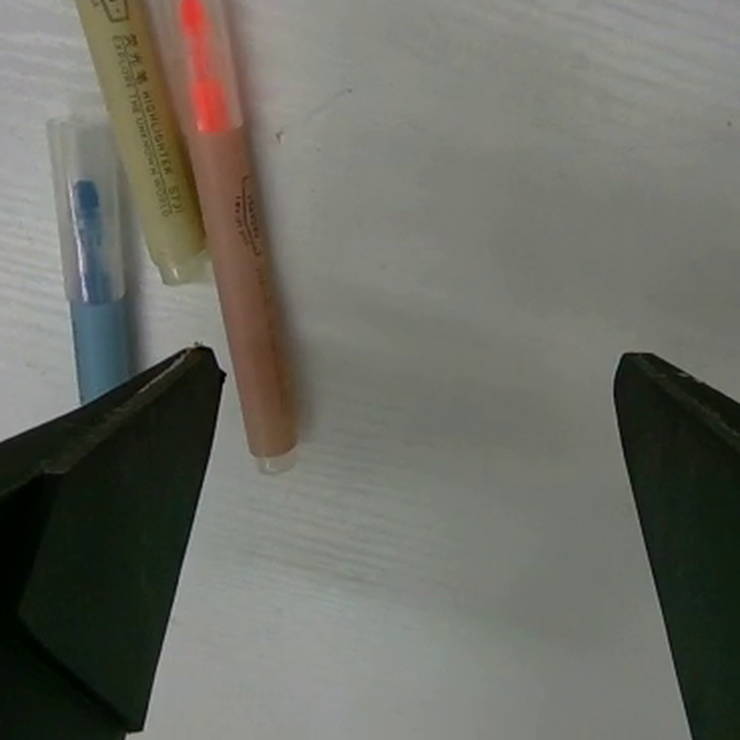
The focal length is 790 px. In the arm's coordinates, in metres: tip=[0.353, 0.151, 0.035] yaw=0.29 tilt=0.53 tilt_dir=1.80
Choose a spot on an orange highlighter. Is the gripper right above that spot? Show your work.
Orange highlighter: at (229, 241)
Going straight down, the gripper lands at: (409, 305)
Offset right in the picture ~ -0.038 m
Offset up in the picture ~ 0.017 m
Picture right, in the arm's axes = (cos(yaw), sin(yaw)) = (cos(0.29), sin(0.29)) = (0.958, 0.286)
Picture up, in the arm's axes = (-sin(yaw), cos(yaw)) = (-0.286, 0.958)
Move = offset right * picture right + offset up * picture up = -0.038 * (0.958, 0.286) + 0.017 * (-0.286, 0.958) = (-0.041, 0.005) m
Target = tip + move = (0.353, 0.151) + (-0.041, 0.005) = (0.312, 0.156) m
Distance to move = sqrt((-0.041)**2 + 0.005**2) = 0.041 m
Lined up (within 0.02 m)? 0.041 >= 0.02, so no
